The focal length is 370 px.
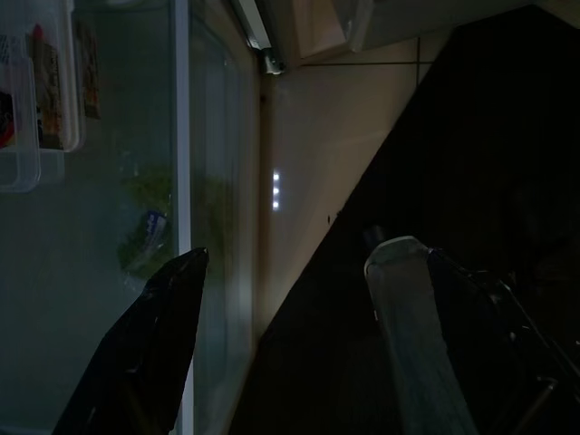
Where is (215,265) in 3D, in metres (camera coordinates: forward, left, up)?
(0.528, 0.110, -0.070)

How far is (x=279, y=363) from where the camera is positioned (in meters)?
0.66

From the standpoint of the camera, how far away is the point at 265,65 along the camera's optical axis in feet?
2.11

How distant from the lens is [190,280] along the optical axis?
0.315ft

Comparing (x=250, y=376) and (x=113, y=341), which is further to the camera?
(x=250, y=376)

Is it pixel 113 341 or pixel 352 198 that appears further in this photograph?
pixel 352 198

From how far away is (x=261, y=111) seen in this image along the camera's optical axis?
681mm

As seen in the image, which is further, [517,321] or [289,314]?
[289,314]

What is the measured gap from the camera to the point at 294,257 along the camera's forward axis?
0.68 m

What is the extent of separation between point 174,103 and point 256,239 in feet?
1.11

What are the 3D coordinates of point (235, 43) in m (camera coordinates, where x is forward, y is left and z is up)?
(0.514, 0.080, 0.239)

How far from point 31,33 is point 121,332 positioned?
12.56 inches

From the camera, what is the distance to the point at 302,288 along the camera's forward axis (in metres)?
0.66

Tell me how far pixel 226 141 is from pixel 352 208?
0.25m

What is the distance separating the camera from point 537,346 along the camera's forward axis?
0.228 ft

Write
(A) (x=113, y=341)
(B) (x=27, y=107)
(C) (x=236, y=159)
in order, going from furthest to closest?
1. (C) (x=236, y=159)
2. (B) (x=27, y=107)
3. (A) (x=113, y=341)

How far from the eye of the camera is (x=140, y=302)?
0.268ft

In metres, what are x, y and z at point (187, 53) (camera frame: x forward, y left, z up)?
(0.375, 0.107, 0.164)

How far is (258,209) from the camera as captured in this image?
0.68 metres

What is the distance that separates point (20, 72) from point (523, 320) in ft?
1.15

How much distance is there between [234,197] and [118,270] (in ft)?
0.69

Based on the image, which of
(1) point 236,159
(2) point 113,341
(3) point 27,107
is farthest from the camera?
(1) point 236,159

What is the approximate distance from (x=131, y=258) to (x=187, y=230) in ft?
0.36
